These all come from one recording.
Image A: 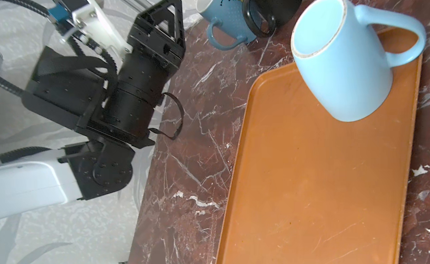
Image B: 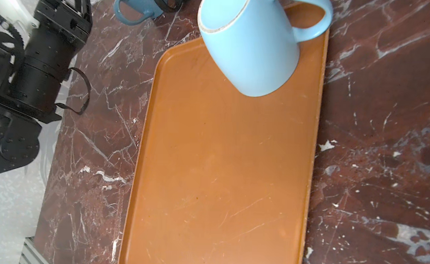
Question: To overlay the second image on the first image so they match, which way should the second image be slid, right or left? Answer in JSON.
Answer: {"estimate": "right"}

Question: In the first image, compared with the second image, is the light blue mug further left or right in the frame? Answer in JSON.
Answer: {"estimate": "right"}

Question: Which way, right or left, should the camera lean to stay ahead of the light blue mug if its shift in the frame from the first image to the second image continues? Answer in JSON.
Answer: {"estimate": "left"}

